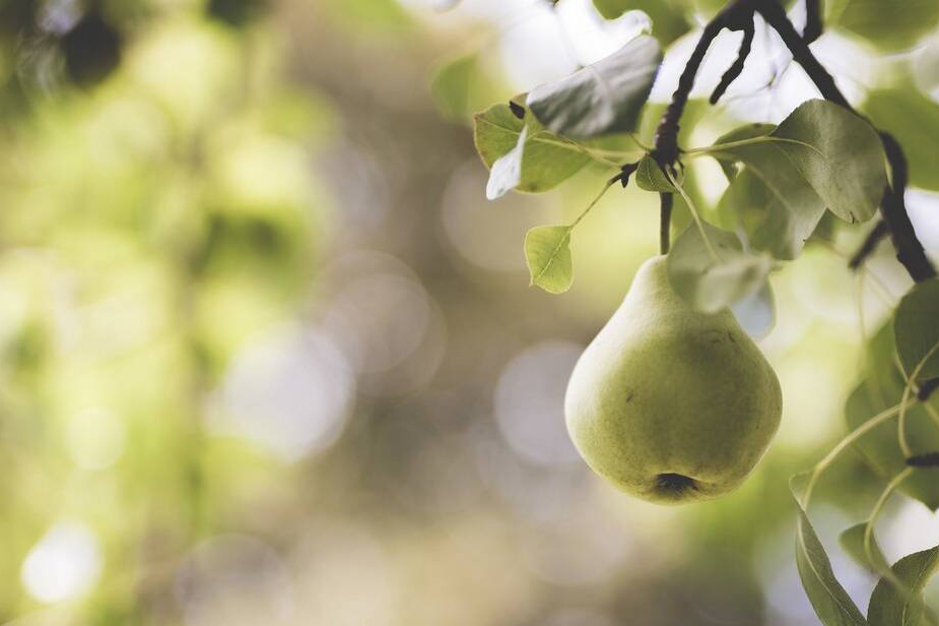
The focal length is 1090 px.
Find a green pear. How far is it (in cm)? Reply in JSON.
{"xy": [672, 396], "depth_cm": 33.5}
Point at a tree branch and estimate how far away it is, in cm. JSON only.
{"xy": [740, 58], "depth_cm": 33.1}
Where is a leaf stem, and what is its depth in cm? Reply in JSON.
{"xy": [841, 448], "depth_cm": 36.6}
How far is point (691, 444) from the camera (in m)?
0.334
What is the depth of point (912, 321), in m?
0.335
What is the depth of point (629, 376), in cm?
34.2
